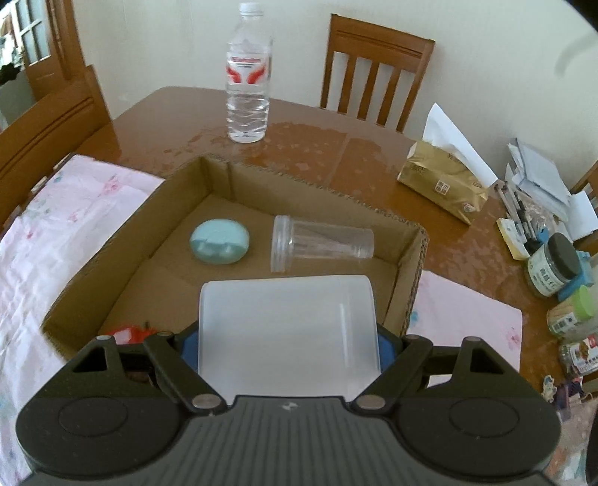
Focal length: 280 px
Q: closer to camera: the spot at x=456, y=133 or the spot at x=141, y=173?
A: The spot at x=456, y=133.
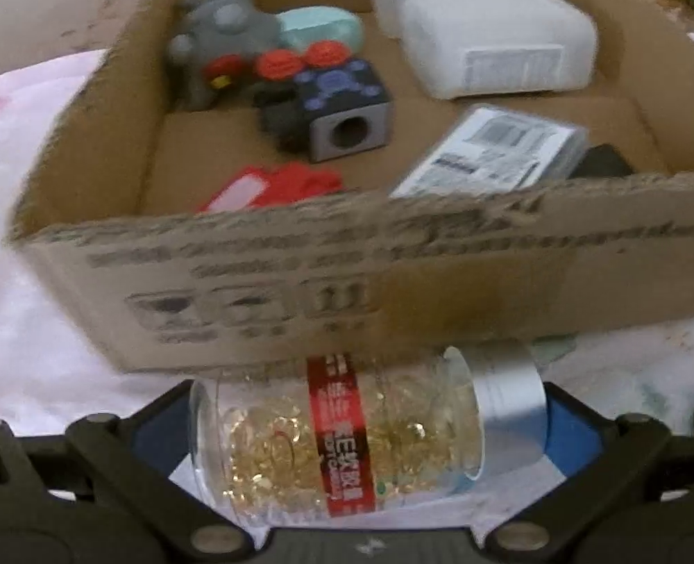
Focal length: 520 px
Q: closer to camera: the spot at x=147, y=314 or the spot at x=604, y=85?
A: The spot at x=147, y=314.
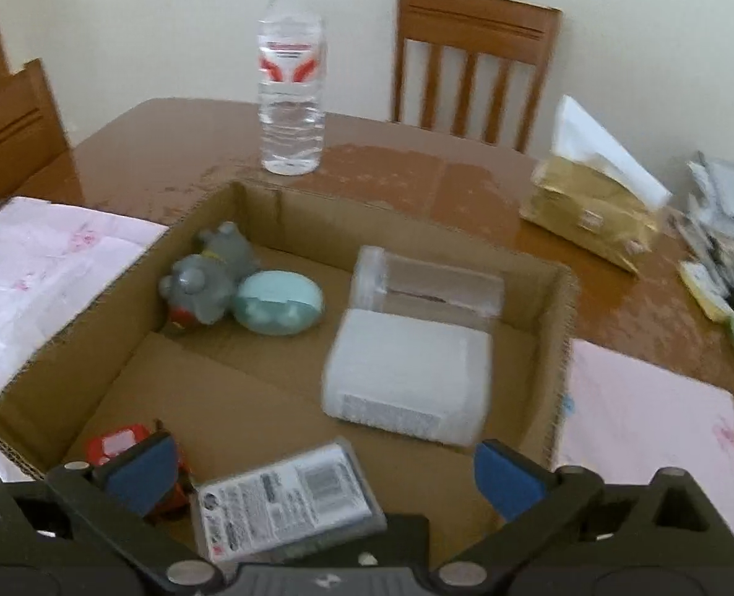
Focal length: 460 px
Q: closer to camera: the spot at x=248, y=87 or the spot at x=55, y=388?
A: The spot at x=55, y=388.
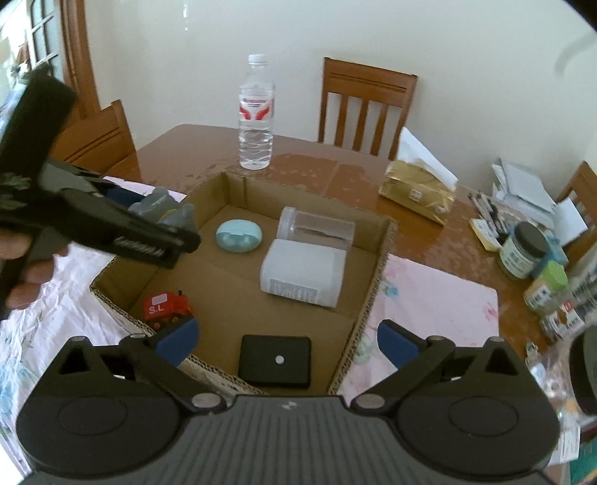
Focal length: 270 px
Q: closer to camera: the spot at x=268, y=281 or the spot at x=429, y=145?
A: The spot at x=268, y=281.
